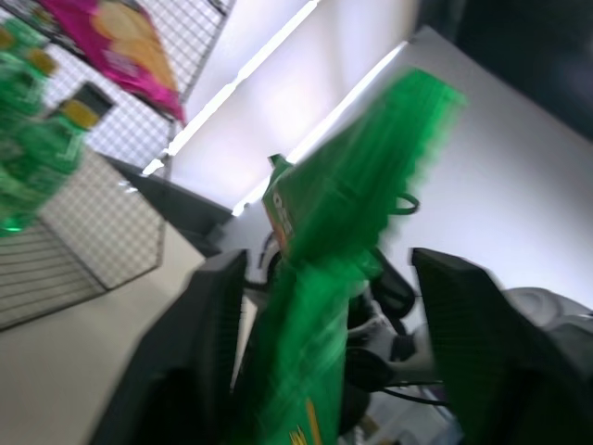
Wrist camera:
### Please report the distance between the lens and the spot at <358, 330>. A rough figure will do.
Its depth is about 39 cm.

### Please compute the straight-line distance between the spot at <358, 330> and the spot at <160, 95>. A rough figure will do.
30 cm

### So how far away from us is the spot at <565, 306> in this picture? A rough figure will do.
Around 31 cm.

### Could you work out the distance between the spot at <43, 234> and the spot at <99, 264>? A rough figure will do.
It comes to 7 cm.

